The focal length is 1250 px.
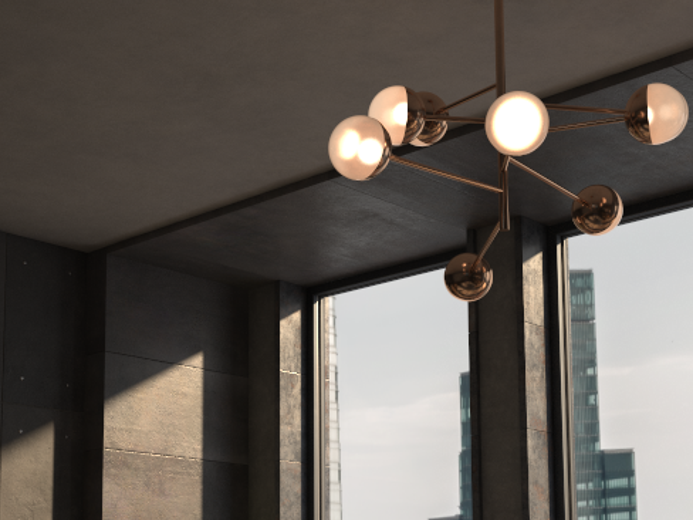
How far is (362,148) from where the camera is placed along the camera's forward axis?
3777 millimetres

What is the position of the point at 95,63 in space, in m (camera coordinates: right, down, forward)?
(-1.03, -0.80, 5.33)

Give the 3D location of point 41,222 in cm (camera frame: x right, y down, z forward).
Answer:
(-176, -21, 731)

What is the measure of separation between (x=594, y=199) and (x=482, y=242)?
8.34 feet

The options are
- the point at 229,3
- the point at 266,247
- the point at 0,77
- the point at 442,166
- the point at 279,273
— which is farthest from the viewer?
the point at 279,273

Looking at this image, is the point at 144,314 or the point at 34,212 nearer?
the point at 34,212

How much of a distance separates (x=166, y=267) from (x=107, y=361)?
80 cm

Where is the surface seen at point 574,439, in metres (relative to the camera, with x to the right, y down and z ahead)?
(1.27, 0.99, 6.93)

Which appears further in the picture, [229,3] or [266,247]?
[266,247]

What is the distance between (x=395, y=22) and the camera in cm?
503

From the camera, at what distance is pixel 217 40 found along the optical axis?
16.9 feet

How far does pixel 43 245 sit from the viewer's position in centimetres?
765

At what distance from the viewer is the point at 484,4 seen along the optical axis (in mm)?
4908

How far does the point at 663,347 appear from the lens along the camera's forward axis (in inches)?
263

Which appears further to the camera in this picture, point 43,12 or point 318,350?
point 318,350

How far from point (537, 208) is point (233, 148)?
179 cm

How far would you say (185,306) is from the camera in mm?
8139

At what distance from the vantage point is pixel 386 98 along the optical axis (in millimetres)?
4201

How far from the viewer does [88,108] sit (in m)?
5.77

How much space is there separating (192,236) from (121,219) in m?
0.43

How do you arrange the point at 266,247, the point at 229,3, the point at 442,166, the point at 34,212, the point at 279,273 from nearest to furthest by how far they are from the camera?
the point at 229,3 < the point at 442,166 < the point at 34,212 < the point at 266,247 < the point at 279,273

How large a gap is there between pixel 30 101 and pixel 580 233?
3.16 m

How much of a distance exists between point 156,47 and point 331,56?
2.32 feet
